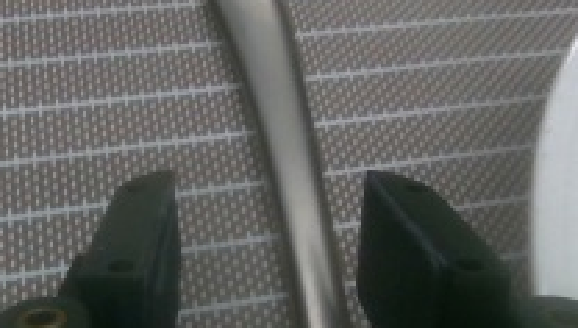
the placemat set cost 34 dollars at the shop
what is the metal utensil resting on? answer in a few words a woven grey-brown mat
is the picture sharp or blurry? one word blurry
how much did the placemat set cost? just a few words 34 dollars
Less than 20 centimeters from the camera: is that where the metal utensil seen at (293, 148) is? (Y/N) Y
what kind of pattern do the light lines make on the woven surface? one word stripes
